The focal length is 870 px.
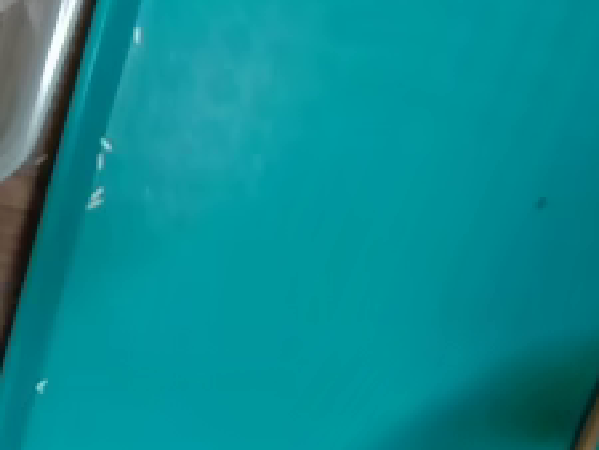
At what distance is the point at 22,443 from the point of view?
0.321 m

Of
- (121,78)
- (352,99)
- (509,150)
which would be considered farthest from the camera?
(509,150)

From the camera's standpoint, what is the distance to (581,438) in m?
0.407

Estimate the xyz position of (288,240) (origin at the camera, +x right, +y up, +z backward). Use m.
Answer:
(-0.005, -0.007, -0.345)

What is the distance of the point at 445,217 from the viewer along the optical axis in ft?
1.202

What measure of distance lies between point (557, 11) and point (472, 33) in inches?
1.40

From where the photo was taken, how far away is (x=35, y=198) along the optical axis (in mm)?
309

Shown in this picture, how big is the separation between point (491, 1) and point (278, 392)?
171mm

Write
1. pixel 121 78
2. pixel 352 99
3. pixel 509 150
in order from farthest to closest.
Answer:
pixel 509 150 → pixel 352 99 → pixel 121 78

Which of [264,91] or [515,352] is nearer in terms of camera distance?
[264,91]

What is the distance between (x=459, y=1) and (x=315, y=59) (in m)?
0.060

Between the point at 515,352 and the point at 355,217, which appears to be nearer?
the point at 355,217

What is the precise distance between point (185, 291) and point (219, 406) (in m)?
0.051

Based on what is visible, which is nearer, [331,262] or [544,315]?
[331,262]

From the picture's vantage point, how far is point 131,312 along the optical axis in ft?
1.075

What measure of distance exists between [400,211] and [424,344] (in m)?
0.058

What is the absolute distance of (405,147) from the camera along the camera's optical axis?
35.6 cm

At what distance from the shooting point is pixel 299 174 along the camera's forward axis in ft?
1.123

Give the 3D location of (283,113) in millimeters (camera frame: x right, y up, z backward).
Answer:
(-7, 42, -336)

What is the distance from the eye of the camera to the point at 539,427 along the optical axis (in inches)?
15.74

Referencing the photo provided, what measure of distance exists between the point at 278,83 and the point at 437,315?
0.117m

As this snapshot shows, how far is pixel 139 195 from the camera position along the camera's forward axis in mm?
322

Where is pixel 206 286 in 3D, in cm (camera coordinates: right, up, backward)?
(-3.7, -2.4, -33.7)
